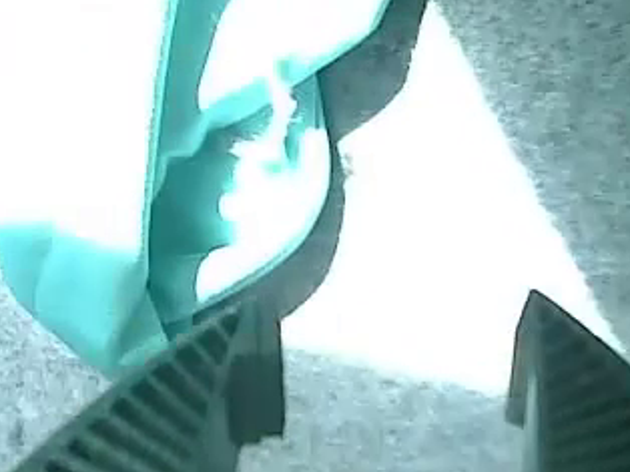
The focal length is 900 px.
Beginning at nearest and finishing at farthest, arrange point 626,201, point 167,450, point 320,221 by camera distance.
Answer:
point 167,450 < point 626,201 < point 320,221

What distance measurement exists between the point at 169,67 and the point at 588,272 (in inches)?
4.43

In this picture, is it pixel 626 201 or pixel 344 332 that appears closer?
pixel 626 201

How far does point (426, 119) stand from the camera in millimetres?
230

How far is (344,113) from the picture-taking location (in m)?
0.236

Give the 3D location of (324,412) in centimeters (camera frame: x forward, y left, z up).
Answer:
(24.9, -0.2, -4.8)

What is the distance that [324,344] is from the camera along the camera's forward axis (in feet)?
0.807

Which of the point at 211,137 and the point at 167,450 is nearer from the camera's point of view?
the point at 167,450

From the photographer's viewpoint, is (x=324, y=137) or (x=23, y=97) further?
(x=23, y=97)

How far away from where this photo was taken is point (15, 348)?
276 mm

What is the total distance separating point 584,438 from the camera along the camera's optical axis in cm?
10.1

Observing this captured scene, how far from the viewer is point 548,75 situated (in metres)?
0.219

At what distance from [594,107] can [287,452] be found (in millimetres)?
123

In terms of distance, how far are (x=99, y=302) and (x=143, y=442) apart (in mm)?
125

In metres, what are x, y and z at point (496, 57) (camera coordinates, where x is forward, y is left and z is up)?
(0.223, -0.045, 0.045)

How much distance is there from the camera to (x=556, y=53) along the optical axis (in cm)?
21.8

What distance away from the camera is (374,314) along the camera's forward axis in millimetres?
241

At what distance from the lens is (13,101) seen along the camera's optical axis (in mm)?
263

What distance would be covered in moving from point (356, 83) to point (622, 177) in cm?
7.1

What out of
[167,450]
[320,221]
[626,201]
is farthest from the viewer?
[320,221]

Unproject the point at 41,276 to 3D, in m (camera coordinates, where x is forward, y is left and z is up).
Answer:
(0.233, 0.069, -0.010)

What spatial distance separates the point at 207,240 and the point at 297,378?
49 mm

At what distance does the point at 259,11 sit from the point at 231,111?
0.081 feet
